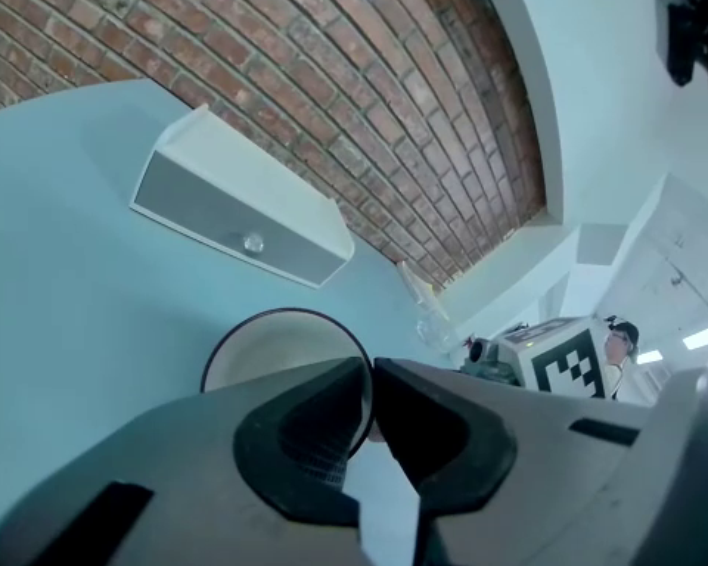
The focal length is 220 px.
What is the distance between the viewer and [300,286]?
0.294 metres

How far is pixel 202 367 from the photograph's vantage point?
0.144 m

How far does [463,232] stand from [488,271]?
10.47 inches

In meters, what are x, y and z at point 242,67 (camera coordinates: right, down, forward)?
(-0.223, -0.407, 0.285)

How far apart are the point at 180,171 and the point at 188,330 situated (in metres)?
0.127

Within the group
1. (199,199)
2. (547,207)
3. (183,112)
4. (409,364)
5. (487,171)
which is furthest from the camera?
(547,207)

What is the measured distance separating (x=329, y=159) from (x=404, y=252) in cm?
42.5

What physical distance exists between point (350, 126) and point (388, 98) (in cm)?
11.1

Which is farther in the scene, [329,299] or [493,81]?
[493,81]

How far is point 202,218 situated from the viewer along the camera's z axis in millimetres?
182

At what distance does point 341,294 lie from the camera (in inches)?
14.56

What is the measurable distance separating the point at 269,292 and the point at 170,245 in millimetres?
112

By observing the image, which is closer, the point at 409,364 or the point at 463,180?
the point at 409,364

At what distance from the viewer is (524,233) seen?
83.4 cm

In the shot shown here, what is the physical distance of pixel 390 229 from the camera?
2.231 feet

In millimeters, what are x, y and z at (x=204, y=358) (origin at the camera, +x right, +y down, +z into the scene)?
(-111, 59, 148)

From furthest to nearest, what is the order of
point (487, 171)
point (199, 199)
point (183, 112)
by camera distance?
1. point (487, 171)
2. point (183, 112)
3. point (199, 199)

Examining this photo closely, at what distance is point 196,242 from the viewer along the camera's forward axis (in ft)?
0.647

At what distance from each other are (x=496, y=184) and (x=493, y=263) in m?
0.380

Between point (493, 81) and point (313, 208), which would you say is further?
point (493, 81)

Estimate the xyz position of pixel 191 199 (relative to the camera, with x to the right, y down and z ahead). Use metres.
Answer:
(-0.145, -0.069, 0.163)

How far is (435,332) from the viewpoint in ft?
1.917

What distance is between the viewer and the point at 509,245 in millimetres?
868
